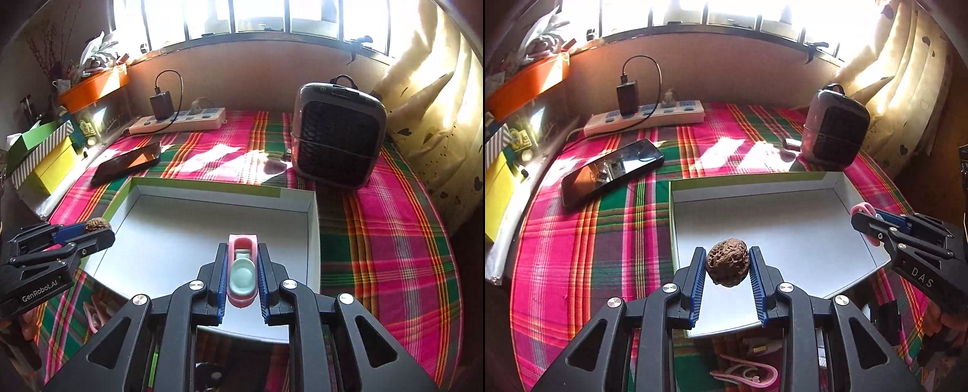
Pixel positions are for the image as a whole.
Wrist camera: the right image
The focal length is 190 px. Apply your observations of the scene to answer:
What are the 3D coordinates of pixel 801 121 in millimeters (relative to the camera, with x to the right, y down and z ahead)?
(202, -227, 436)

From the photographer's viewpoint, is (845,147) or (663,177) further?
(845,147)

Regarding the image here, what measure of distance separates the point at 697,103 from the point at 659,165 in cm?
20.3

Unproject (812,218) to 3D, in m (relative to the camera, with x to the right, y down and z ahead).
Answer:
(0.108, 0.016, 0.216)

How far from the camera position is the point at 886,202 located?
268 mm

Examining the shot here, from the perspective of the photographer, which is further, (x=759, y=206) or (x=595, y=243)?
(x=759, y=206)

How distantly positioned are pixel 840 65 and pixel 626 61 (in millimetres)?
598

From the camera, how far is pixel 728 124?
0.356 m

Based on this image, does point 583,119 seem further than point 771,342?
Yes

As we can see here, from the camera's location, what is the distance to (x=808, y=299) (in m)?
0.067

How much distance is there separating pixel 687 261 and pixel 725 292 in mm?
45

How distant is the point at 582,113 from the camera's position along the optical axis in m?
0.364

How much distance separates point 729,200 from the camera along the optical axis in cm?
21.7

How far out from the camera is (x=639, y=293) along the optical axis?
14.0 centimetres

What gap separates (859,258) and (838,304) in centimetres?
17.3

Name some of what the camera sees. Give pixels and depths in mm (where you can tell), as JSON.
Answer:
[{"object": "white power strip", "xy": [673, 117], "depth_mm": 319}, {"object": "dark phone", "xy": [611, 171], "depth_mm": 215}, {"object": "white tray", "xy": [786, 229], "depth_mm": 201}, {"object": "pink hair clip", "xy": [744, 372]}]

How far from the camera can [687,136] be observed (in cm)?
30.4

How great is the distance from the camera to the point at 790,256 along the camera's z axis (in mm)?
181
